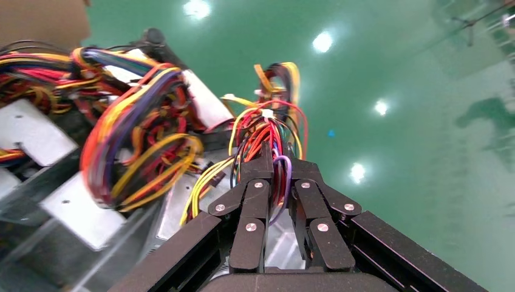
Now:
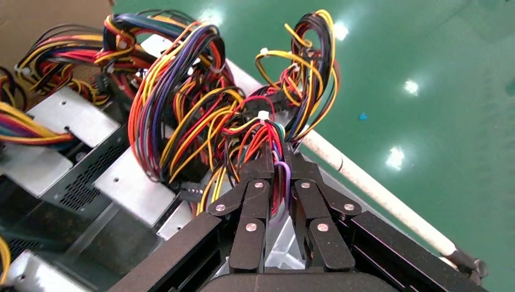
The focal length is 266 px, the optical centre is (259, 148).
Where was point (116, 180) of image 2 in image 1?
[64, 202]
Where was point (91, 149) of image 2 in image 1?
[41, 167]
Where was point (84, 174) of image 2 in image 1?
[30, 190]
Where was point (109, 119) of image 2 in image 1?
[65, 138]
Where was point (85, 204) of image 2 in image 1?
[29, 215]
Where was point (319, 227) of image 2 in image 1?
on the gripper
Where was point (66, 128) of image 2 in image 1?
[17, 143]
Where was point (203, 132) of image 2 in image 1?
[160, 167]
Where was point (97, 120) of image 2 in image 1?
[52, 138]
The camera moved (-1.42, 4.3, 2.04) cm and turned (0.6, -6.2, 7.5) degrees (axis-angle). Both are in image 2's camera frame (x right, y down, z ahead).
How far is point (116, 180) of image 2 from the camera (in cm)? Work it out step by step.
Match in image 1: (64, 202)
Lens distortion: small
Corrected for the turn = (64, 202) rotated by (-0.6, 6.2, -7.5) degrees = (113, 223)
Shift in y = 223 - 180 = 43 px
Pixels from centre = 223 - 148 = 75 px
Depth = (focal length * move down - pixels from centre * move ahead) / shift = (266 * 4.3 - 75 * 2.04) / 43 = (1143.8 - 153) / 43 = 990.8 / 43 = 23.0 cm
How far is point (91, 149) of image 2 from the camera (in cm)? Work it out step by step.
Match in image 1: (41, 167)
Lens distortion: small
Corrected for the turn = (41, 167) rotated by (-0.6, 6.2, -7.5) degrees = (89, 193)
Shift in y = 193 - 149 = 44 px
Pixels from centre = 193 - 148 = 45 px
Depth = (focal length * move down - pixels from centre * move ahead) / shift = (266 * 4.3 - 45 * 2.04) / 44 = (1143.8 - 91.8) / 44 = 1052 / 44 = 23.9 cm
